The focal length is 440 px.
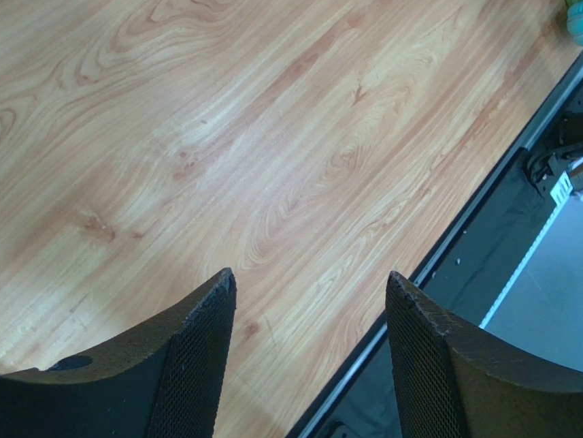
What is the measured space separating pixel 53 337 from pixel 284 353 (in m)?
0.21

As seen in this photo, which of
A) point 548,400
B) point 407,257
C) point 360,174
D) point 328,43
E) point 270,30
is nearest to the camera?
point 548,400

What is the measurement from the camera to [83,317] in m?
0.36

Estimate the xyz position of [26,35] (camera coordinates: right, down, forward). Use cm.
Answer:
(-19.1, -13.2, 32.6)

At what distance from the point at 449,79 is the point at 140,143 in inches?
14.27

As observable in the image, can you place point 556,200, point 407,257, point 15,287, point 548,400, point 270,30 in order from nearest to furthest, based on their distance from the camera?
point 548,400
point 15,287
point 270,30
point 407,257
point 556,200

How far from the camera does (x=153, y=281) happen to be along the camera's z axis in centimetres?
38.3

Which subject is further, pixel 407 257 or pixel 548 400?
pixel 407 257

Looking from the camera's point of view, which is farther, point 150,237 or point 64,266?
point 150,237

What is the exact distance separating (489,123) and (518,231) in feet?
0.52

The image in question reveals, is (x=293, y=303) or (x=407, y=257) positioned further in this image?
(x=407, y=257)

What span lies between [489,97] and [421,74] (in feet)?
0.39

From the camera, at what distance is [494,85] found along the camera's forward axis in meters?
0.56

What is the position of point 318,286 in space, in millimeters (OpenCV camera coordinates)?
(29, 71, 462)

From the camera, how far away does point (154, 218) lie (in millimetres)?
379

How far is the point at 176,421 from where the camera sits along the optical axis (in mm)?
87

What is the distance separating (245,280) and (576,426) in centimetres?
38.7

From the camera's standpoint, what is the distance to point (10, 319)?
0.34 metres

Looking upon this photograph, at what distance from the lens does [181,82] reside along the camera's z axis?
37.8cm

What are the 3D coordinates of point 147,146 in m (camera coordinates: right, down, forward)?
(-0.119, -0.059, 0.371)

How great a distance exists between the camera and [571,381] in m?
0.06

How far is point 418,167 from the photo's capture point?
1.678ft

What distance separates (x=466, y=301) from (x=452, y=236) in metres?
0.09
